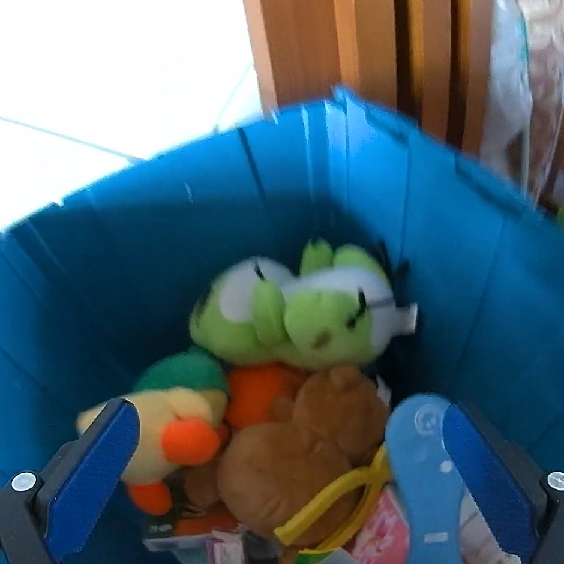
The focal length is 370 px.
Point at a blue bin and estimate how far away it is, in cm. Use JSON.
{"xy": [83, 294], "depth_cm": 37.3}
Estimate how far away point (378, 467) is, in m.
0.263
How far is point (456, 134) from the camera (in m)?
0.673
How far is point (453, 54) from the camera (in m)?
0.552
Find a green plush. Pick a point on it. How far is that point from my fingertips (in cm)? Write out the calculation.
Where the fingertips would meet: pixel (295, 395), depth ≈ 12.9 cm
Green plush: pixel (330, 315), depth ≈ 28.1 cm
Ahead = object depth − fingertip depth = 28.1 − 12.9 = 15.2 cm
Right of the fingertips ≈ 2.8 cm
Down from the fingertips ≈ -2.0 cm
Distance = √(ahead² + right² + down²) = √(15.2² + 2.8² + (-2.0)²) = 15.6 cm
